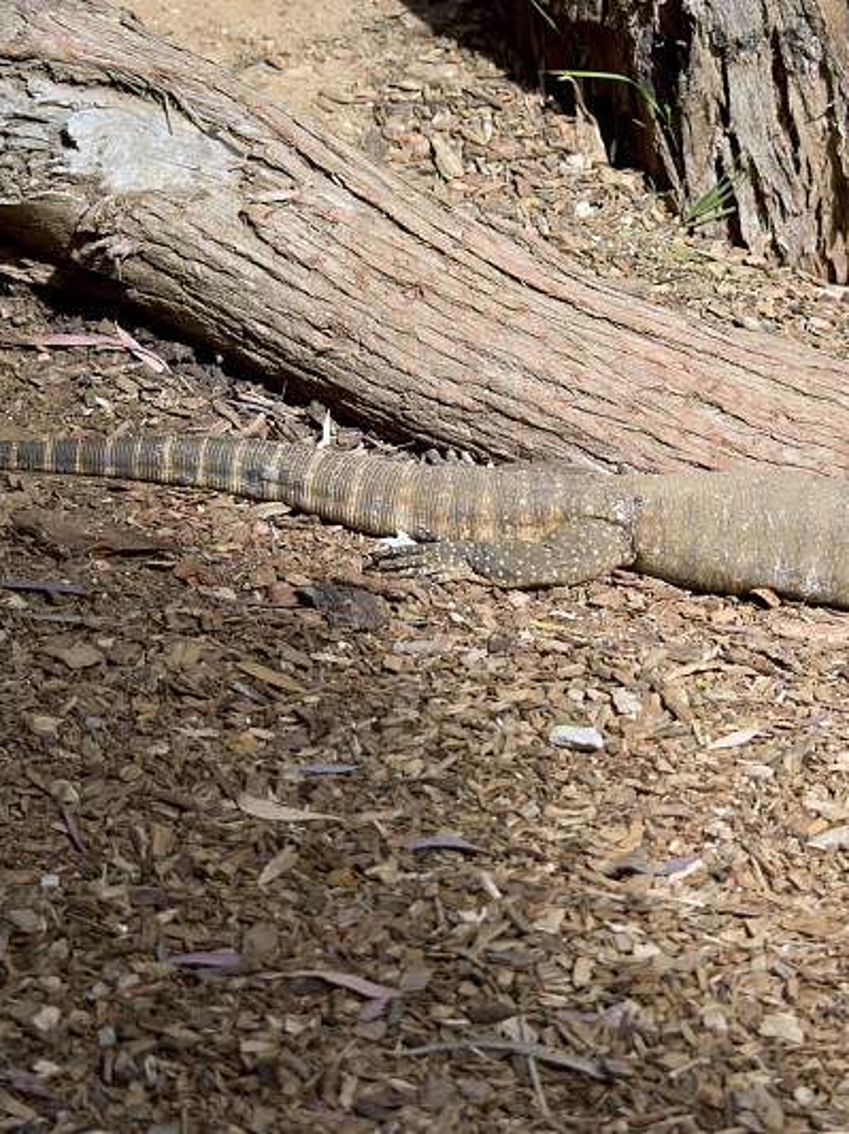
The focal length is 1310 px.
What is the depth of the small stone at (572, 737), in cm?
416.0
